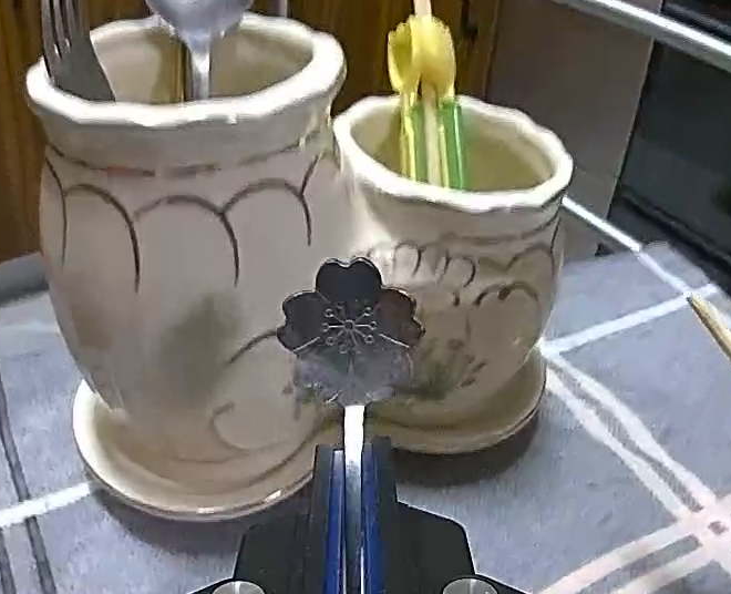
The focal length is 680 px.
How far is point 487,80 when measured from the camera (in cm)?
76.1

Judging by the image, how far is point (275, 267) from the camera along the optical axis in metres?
0.17

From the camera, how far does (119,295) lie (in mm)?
162

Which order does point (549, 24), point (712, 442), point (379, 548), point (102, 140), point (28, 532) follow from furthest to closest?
point (549, 24) → point (712, 442) → point (28, 532) → point (102, 140) → point (379, 548)

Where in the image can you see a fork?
[69, 10]

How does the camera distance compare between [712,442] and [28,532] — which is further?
[712,442]

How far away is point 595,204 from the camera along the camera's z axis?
2.279 feet

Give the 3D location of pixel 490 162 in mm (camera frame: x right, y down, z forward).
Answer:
(47, -50, 250)

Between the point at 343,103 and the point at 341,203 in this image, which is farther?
the point at 343,103

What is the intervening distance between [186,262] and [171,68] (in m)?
0.07

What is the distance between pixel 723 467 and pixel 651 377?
6.1cm

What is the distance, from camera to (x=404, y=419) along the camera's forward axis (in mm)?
244

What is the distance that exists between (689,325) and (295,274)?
266 mm

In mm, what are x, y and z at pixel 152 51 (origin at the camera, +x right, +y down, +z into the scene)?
(-64, -74, 190)

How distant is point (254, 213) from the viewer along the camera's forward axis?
0.16m

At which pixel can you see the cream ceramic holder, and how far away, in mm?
(179,287), 162 mm

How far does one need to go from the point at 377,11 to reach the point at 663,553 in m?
0.82

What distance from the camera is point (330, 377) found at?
5.60 inches

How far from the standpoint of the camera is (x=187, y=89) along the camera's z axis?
19.6 cm
